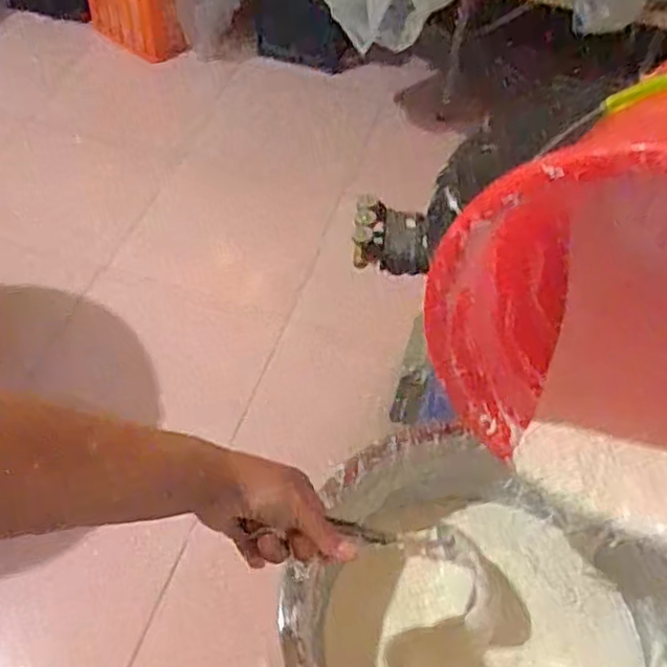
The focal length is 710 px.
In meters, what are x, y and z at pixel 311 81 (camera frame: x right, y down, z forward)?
(-0.072, -0.788, 2.335)

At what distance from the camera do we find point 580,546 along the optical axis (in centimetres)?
77.2

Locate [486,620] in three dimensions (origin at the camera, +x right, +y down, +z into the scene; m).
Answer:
(0.159, 0.300, 0.725)

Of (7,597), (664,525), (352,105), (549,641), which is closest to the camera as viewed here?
(664,525)

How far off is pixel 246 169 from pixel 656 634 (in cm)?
188.0

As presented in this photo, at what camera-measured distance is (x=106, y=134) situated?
223.3cm

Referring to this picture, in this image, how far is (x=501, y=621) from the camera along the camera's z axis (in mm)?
723

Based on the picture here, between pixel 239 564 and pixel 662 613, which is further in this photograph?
pixel 239 564

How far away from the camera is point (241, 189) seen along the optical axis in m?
2.29

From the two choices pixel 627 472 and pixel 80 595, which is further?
pixel 80 595

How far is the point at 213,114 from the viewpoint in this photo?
2259mm

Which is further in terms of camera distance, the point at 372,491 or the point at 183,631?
the point at 183,631

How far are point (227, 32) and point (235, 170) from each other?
0.39 m

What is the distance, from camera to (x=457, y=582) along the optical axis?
76.3cm

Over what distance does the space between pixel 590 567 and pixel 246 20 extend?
181.0 centimetres

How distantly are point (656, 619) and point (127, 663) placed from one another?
3.095ft

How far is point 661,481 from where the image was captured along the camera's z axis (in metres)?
0.63

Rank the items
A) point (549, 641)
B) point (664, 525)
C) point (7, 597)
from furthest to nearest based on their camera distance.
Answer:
point (7, 597)
point (549, 641)
point (664, 525)

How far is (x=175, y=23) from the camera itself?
7.611 feet

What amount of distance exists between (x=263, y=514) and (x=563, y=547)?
42.0cm

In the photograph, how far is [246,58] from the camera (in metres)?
2.26

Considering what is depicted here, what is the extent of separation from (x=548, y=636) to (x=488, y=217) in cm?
45.9

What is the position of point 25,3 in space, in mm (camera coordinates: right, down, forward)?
(-1004, -1064, 2401)
